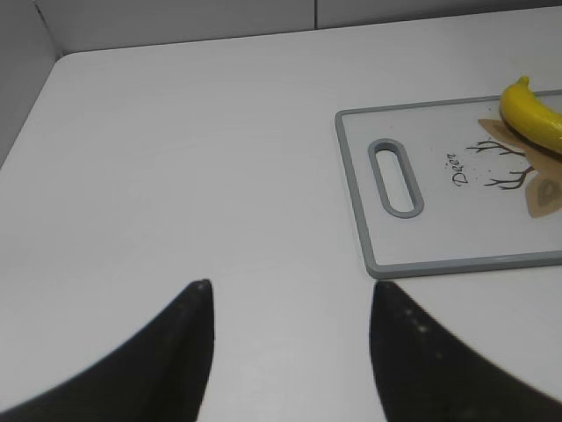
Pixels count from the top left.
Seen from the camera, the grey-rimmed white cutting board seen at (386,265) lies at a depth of 37.9 cm.
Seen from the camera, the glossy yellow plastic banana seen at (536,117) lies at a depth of 44.4 cm.
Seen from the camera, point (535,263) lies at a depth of 37.5 cm.
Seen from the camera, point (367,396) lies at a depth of 31.7 cm.
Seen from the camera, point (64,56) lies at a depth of 65.6 cm.
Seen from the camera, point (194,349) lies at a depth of 9.9 cm.
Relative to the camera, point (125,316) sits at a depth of 37.2 cm.
